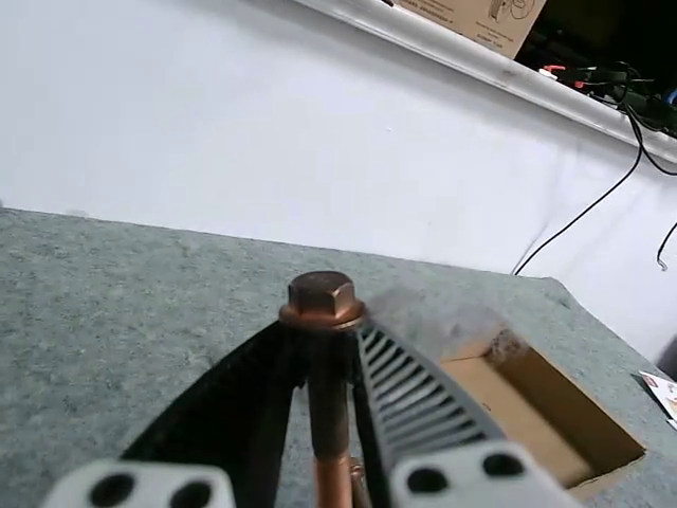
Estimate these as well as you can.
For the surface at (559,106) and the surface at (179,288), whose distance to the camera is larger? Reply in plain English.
Between the surface at (559,106) and the surface at (179,288), the greater distance from the camera belongs to the surface at (559,106).
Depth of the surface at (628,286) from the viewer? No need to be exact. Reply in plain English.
The surface at (628,286) sits 82 centimetres from the camera.
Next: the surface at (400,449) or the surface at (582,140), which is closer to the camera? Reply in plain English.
Between the surface at (400,449) and the surface at (582,140), the one closer to the camera is the surface at (400,449).
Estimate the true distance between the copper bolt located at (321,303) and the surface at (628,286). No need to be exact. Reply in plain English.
The actual distance between the copper bolt located at (321,303) and the surface at (628,286) is close to 87 centimetres.
